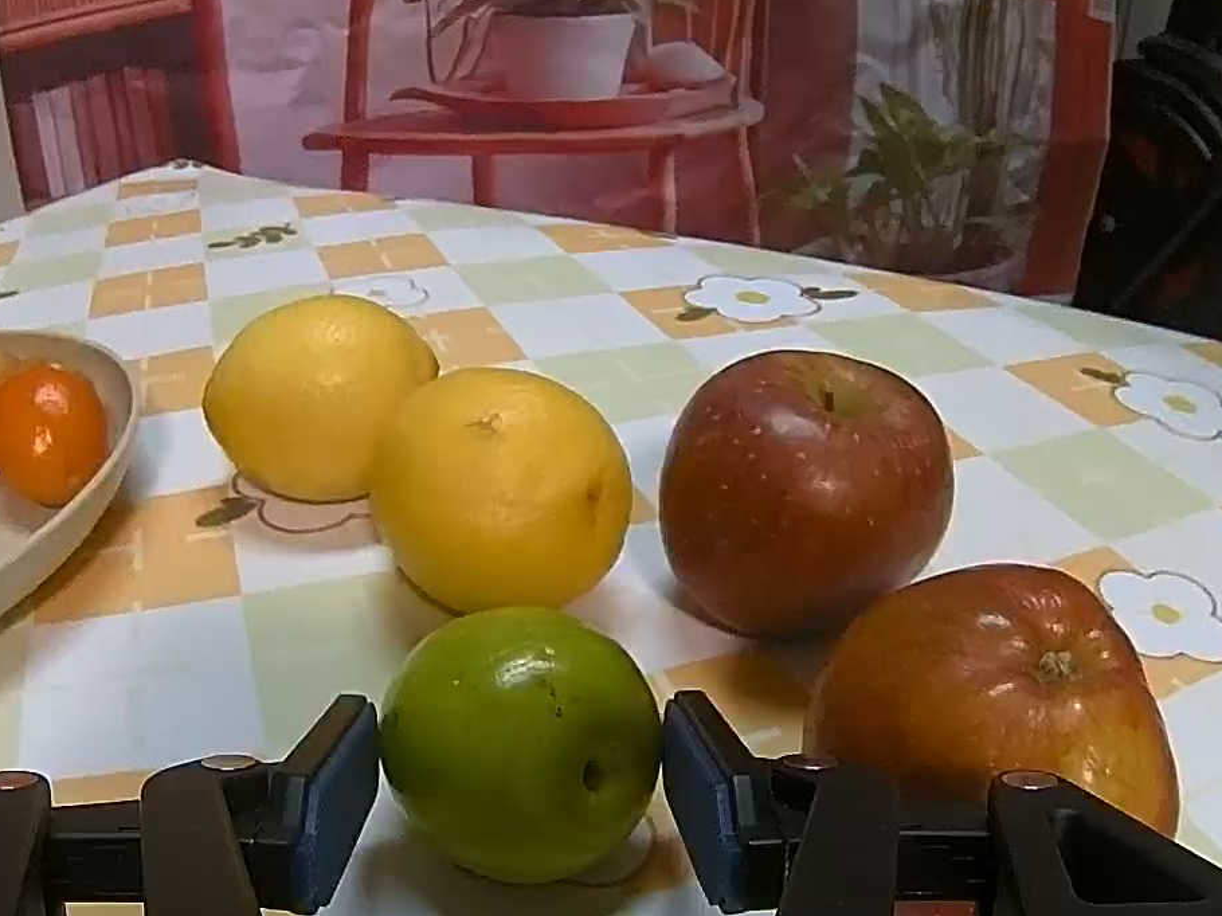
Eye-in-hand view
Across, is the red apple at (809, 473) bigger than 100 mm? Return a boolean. False
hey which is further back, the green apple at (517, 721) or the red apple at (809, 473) The red apple.
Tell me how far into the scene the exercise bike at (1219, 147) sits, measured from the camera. 94.5 cm.
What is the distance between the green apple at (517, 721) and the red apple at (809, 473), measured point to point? 9.0 cm.
